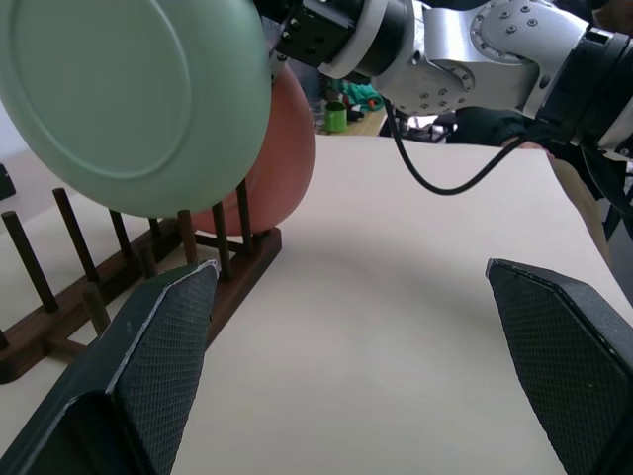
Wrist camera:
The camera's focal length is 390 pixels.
[request] Checking: how far is the spot at [189, 301] from my camera right now?
A: 8.3 centimetres
B: 5.7 centimetres
[reply] A
[request] Give me the range from the camera to the spot at [137, 382].
A: 3.2 centimetres
B: 22.3 centimetres
C: 6.1 centimetres
D: 11.7 centimetres
[reply] C
[request] If I'm looking through this camera, how far away is the spot at [186, 129]?
A: 84.7 centimetres
B: 171.2 centimetres
C: 41.9 centimetres
D: 20.7 centimetres
[reply] D
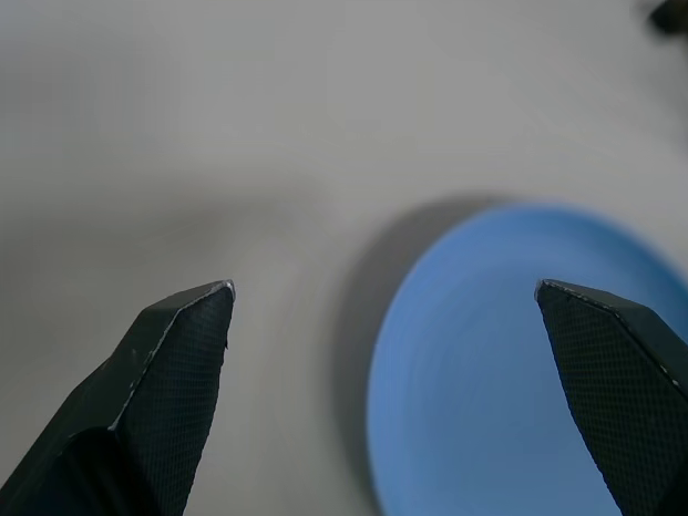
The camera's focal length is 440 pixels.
[request] Checking: how far is the spot at [382, 451] from my camera right now?
A: 1.7 centimetres
B: 3.5 centimetres
C: 7.5 centimetres
D: 15.9 centimetres
[reply] D
[request] Give me the range from the camera to the spot at [669, 477].
A: 10.5 centimetres
B: 6.2 centimetres
C: 3.6 centimetres
D: 18.0 centimetres
[reply] B
[request] If I'm looking through this camera, how far away is the spot at [566, 338]?
A: 9.0 centimetres
B: 5.4 centimetres
C: 3.2 centimetres
[reply] A
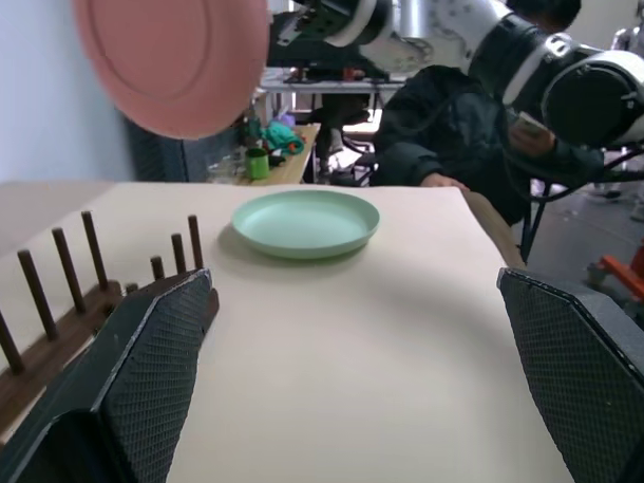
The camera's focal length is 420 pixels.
[request] Checking: how far is the spot at [465, 226] from my camera right now?
A: 20.9 centimetres
B: 57.9 centimetres
C: 34.8 centimetres
[reply] B
[request] Give me the range from the camera to the spot at [259, 42].
A: 274.7 centimetres
B: 130.7 centimetres
C: 29.6 centimetres
D: 62.2 centimetres
[reply] C
[request] If I'm looking through this camera, how far away is the spot at [621, 100]?
A: 51.6 centimetres
B: 28.7 centimetres
[reply] B
